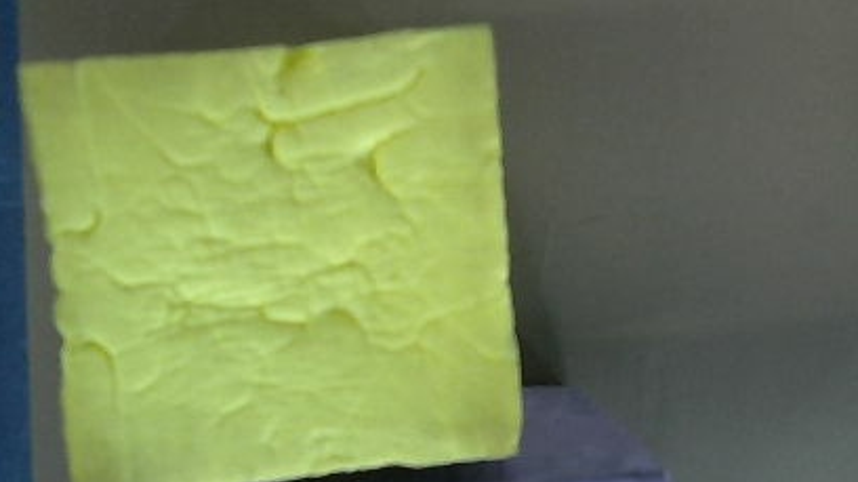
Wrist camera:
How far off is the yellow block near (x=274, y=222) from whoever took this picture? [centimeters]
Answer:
roughly 12.8 centimeters
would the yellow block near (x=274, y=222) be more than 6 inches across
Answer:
no
